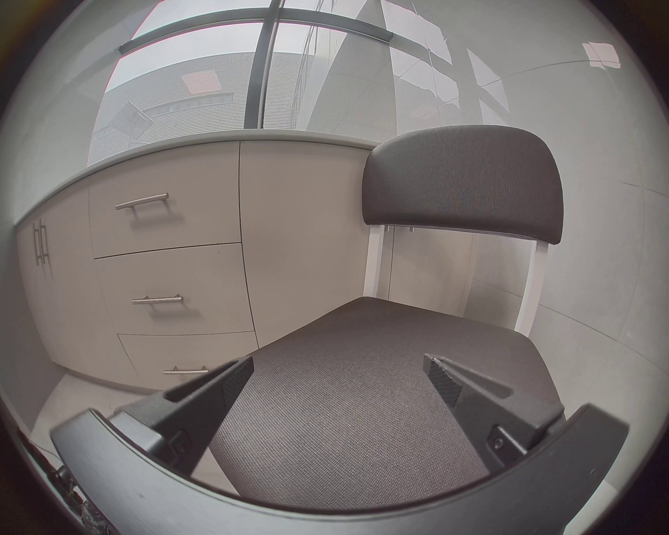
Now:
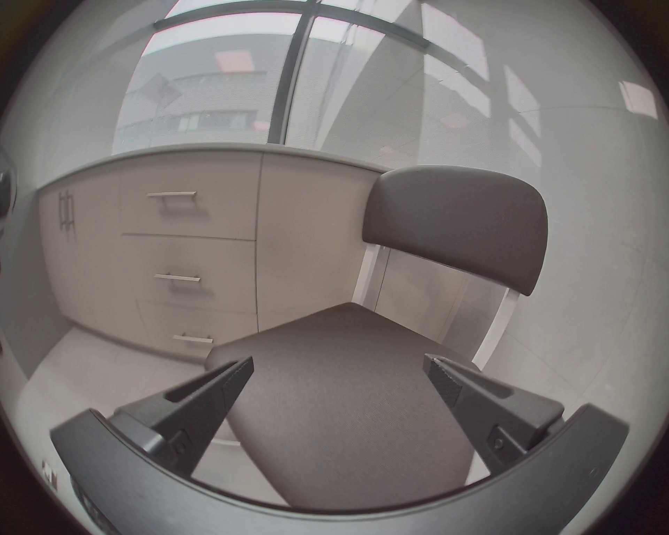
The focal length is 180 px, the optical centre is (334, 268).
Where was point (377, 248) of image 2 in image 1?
[382, 229]
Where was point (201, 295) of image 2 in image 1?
[187, 317]
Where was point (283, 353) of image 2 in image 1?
[297, 369]
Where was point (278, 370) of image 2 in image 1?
[296, 395]
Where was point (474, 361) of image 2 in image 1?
[516, 328]
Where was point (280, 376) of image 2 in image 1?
[300, 404]
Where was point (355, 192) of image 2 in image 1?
[346, 173]
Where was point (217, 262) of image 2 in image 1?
[200, 274]
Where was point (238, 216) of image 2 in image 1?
[218, 216]
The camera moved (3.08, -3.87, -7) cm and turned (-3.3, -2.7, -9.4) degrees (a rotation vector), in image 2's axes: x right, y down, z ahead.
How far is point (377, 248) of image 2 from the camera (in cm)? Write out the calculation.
Match in image 1: (382, 229)
Lens distortion: small
With the camera's turn undone = (382, 229) rotated by (3.3, 2.7, 9.4) degrees = (399, 227)
Disparity in x = 399 - 377 = 22 px
Pixels from centre = 399 - 334 = 65 px
Depth = (focal length * move right - pixels from centre * move ahead) / disparity = (180 * 3.08 - 65 * (-7)) / 22 = (554.4 - (-455)) / 22 = 1009.4 / 22 = 45.9 cm
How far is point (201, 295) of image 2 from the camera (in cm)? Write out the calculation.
Match in image 1: (187, 317)
Lens distortion: too large to triangulate
Estimated depth ~ 45.4 cm
